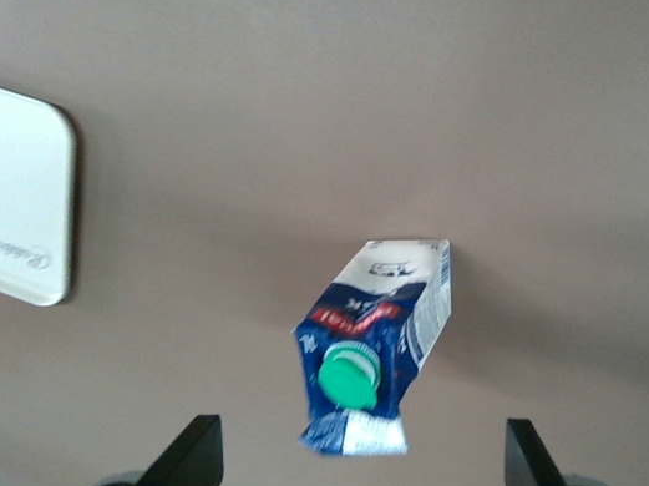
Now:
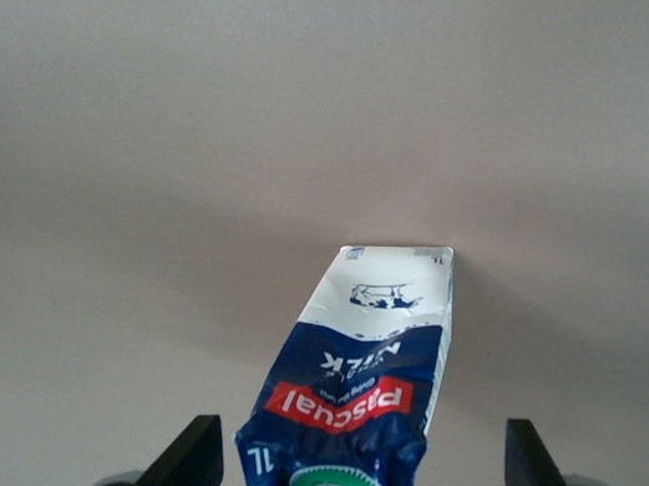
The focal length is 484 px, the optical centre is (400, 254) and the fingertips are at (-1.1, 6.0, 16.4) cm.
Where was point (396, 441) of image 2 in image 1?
[384, 331]
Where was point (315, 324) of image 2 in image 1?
[343, 284]
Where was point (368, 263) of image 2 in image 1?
[384, 250]
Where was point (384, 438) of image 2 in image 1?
[377, 329]
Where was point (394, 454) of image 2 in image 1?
[383, 338]
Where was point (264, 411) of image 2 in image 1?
[309, 320]
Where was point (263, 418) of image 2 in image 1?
[309, 322]
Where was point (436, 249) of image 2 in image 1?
[435, 241]
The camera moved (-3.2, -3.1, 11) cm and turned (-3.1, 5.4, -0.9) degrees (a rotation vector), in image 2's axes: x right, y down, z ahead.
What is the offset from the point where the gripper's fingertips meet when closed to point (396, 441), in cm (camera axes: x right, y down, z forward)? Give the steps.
Match in image 1: (384, 331)
Lens distortion: small
Without the rotation = (384, 331) rotated by (3.1, -5.4, 0.9) degrees = (337, 304)
Shift in y = 304 - 441 = -137 px
Pixels from centre = 304 - 254 = 50 px
Depth = (focal length · move down - pixels from centre · move ahead) / shift = (484 · (-3.1) - 50 · 11) / (-137) = (-1500.4 - 550) / (-137) = -2050.4 / (-137) = 15.0 cm
Right of the camera = (x - centre x) · depth / focal length = (396 - 400) · 15.0 / 484 = -0.1 cm
Down from the camera = (y - centre y) · depth / focal length = (441 - 254) · 15.0 / 484 = 5.8 cm
From the fingertips = (right, down, depth) - fingertips = (-0.1, 5.8, 15.0) - (-1.1, 6.0, 16.4) = (1.0, -0.2, -1.4) cm
Would closing now pinch that exact spot? yes
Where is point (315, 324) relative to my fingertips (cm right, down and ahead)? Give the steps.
Match in image 1: (343, 284)
Lens distortion: small
Without the rotation = (343, 284) rotated by (3.1, -5.4, 0.9) degrees = (296, 257)
Shift in y = 257 - 324 = -67 px
Pixels from centre = 257 - 254 = 3 px
Depth = (focal length · move down - pixels from centre · move ahead) / shift = (484 · (-3.1) - 3 · 11) / (-67) = (-1500.4 - 33) / (-67) = -1533.4 / (-67) = 22.9 cm
Right of the camera = (x - centre x) · depth / focal length = (315 - 400) · 22.9 / 484 = -4.0 cm
Down from the camera = (y - centre y) · depth / focal length = (324 - 254) · 22.9 / 484 = 3.3 cm
From the fingertips = (right, down, depth) - fingertips = (-4.0, 3.3, 22.9) - (-1.1, 6.0, 16.4) = (-2.9, -2.7, 6.5) cm
Would closing now pinch that exact spot? no
